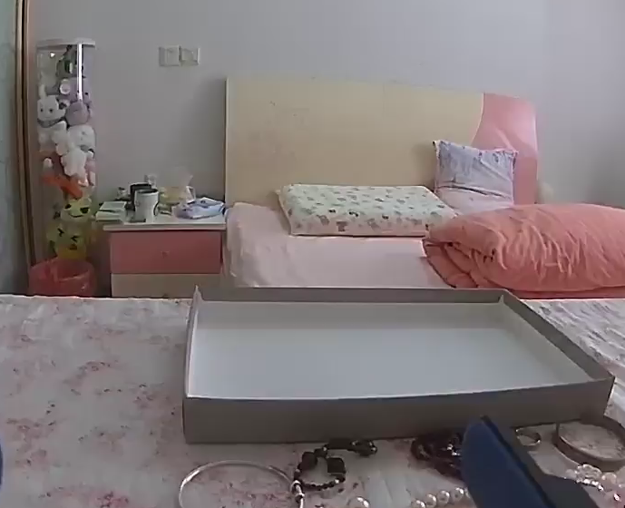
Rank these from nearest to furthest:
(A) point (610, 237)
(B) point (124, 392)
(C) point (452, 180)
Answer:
(B) point (124, 392) < (A) point (610, 237) < (C) point (452, 180)

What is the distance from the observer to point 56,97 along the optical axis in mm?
1965

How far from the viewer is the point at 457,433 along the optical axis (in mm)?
362

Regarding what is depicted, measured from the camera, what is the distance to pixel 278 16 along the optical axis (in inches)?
89.15

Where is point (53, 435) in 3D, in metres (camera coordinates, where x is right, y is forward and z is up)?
(-0.168, 0.324, -0.120)

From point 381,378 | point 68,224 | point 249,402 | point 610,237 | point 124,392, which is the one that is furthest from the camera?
point 68,224

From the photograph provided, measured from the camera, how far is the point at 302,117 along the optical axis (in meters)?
2.329

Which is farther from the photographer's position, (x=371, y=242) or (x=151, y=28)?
(x=151, y=28)

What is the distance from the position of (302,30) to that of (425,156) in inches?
30.65

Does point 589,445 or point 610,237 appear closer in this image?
point 589,445

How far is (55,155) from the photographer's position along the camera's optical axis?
2.037 m

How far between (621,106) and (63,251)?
2960 mm

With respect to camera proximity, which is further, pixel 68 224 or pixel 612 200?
pixel 612 200

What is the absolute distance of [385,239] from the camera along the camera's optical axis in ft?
6.454

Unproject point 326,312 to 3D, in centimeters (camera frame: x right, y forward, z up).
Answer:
(1.4, 54.2, -5.7)

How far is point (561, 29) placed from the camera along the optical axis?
8.316 feet

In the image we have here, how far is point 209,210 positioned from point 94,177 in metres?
0.573

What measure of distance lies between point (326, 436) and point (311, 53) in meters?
2.224

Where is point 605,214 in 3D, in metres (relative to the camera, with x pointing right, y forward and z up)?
(0.884, 1.506, 0.121)

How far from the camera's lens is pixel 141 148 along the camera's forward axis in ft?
7.535

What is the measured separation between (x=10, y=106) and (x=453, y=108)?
6.327ft

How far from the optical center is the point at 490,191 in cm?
240.8

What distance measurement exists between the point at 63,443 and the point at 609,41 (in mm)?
3198
